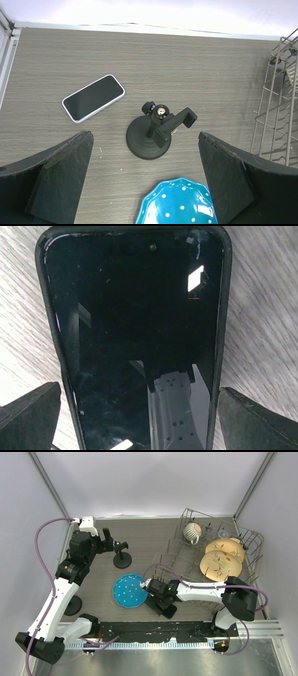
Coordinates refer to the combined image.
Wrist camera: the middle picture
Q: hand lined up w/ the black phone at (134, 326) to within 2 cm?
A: no
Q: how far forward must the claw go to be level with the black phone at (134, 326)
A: 0.012 m
